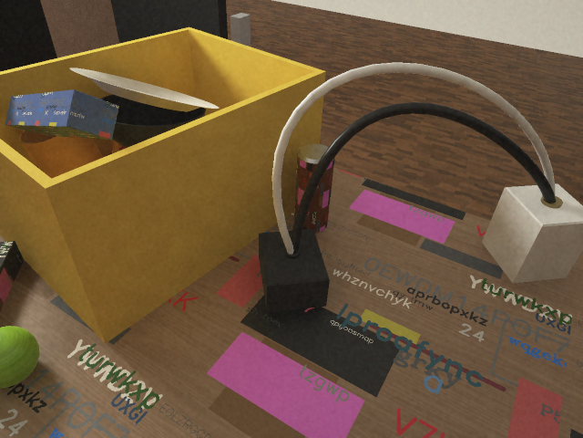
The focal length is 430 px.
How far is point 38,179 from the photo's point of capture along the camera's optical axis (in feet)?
1.236

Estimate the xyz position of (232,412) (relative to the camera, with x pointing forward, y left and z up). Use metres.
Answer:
(0.445, 0.061, -0.200)

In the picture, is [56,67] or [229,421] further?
[56,67]

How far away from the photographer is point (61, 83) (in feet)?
2.037

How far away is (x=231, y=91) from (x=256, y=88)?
6.4 cm

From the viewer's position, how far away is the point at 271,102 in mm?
547

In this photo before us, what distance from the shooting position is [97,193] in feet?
1.341

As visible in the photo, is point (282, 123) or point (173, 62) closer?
point (282, 123)

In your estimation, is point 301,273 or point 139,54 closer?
point 301,273

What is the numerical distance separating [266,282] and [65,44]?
2534 mm

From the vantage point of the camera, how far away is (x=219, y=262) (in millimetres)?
610

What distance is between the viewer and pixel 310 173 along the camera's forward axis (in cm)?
59.8

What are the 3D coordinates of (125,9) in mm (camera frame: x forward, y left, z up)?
(2109, 815, 1025)

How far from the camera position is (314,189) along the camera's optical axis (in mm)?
527

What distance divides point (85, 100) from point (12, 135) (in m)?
0.239

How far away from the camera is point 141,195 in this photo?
1.478ft

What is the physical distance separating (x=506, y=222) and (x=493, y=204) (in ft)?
5.546

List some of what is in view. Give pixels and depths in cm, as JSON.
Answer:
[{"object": "plate", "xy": [145, 89], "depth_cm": 65.6}, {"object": "can", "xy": [322, 192], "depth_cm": 62.0}, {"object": "box", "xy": [63, 114], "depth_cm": 44.1}]
